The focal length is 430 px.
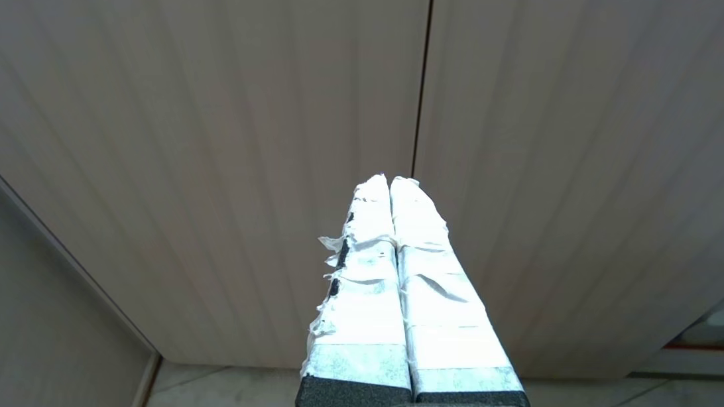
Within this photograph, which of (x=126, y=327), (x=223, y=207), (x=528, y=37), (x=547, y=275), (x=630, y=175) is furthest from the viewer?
(x=126, y=327)

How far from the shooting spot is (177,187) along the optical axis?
430mm

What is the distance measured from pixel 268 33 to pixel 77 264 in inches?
18.17

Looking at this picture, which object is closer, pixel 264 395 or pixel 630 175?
pixel 630 175

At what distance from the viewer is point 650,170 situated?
39.3 centimetres

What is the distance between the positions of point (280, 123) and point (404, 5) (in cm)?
13.7

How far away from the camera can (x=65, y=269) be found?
1.935 ft

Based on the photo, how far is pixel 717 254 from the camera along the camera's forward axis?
19.07 inches

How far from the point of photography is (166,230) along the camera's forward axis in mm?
485

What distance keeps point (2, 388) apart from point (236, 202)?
378 millimetres

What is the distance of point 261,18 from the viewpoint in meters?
0.299

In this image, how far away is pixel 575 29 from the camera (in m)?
0.300

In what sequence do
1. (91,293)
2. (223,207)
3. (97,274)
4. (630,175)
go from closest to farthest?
1. (630,175)
2. (223,207)
3. (97,274)
4. (91,293)

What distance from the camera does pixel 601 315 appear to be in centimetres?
60.1

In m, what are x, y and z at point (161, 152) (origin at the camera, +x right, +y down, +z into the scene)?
(-0.184, -0.046, 0.396)

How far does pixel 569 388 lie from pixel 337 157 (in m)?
0.708

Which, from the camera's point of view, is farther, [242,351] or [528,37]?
[242,351]

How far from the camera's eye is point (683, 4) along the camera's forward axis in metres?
0.285

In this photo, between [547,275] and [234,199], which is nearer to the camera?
[234,199]

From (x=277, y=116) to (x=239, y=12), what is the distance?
0.286 ft

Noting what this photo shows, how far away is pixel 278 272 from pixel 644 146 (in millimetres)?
406

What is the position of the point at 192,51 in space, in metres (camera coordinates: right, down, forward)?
(-0.124, -0.112, 0.319)

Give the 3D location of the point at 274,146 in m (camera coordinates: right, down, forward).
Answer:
(-0.078, -0.050, 0.386)
